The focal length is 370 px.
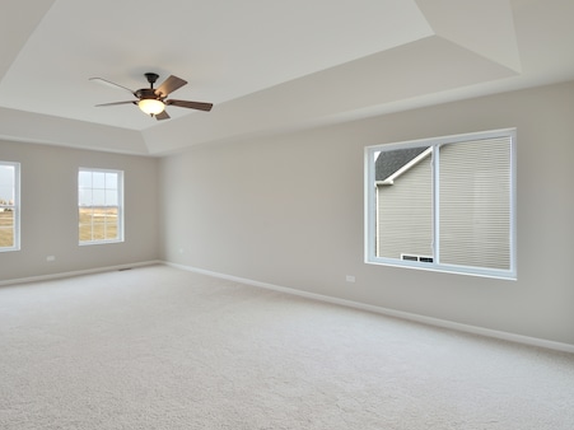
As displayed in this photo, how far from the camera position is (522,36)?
267cm

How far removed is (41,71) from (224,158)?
3.27 meters

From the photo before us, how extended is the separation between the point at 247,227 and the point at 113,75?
3.19 metres

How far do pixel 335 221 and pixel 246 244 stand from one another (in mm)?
1778

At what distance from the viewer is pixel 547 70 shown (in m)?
3.26

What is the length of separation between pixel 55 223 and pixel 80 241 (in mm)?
602

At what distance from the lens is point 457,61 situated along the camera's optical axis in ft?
11.1

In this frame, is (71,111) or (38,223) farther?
(38,223)

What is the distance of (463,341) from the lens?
385cm

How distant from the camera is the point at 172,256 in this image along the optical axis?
774 cm

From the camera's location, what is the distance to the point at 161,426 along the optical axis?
2.25 meters

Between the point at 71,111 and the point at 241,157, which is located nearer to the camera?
the point at 71,111

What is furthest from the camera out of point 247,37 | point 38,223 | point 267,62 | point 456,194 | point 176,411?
point 38,223

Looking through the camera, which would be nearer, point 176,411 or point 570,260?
point 176,411

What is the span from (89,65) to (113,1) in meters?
1.33

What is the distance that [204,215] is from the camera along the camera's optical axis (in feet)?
22.7

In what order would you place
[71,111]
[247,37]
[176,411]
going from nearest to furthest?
[176,411]
[247,37]
[71,111]

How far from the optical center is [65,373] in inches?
112

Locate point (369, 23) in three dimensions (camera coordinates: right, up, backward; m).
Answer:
(0.64, 1.52, -2.92)

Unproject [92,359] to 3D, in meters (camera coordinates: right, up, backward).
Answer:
(-1.71, -1.26, -3.13)

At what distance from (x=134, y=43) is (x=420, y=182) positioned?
3.52 m

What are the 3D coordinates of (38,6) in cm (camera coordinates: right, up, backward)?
(-163, 137, -222)

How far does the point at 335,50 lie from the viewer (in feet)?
11.3
